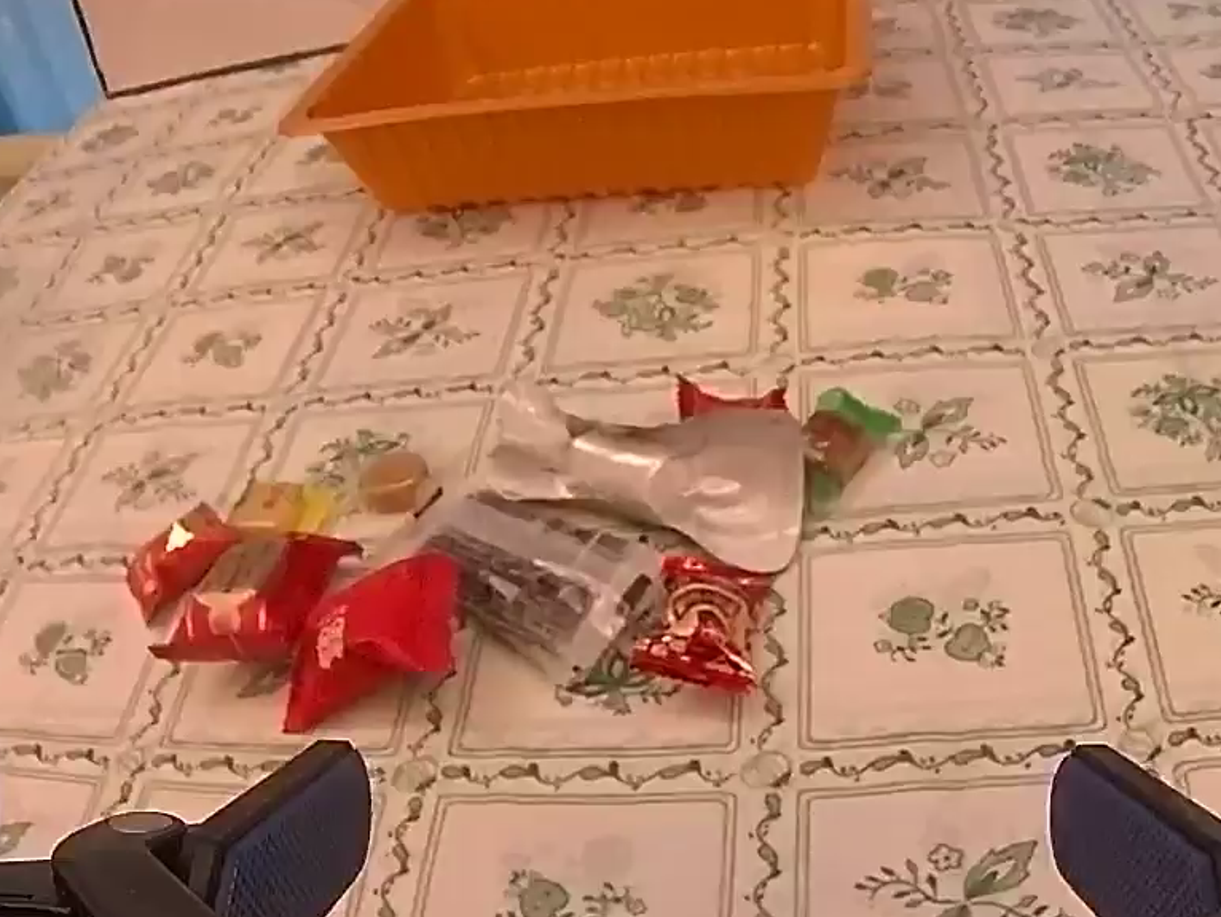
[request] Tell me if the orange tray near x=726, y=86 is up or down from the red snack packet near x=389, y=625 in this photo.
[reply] Up
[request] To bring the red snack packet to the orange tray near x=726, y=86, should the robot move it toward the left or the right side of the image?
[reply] Right
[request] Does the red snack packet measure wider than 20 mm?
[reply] Yes
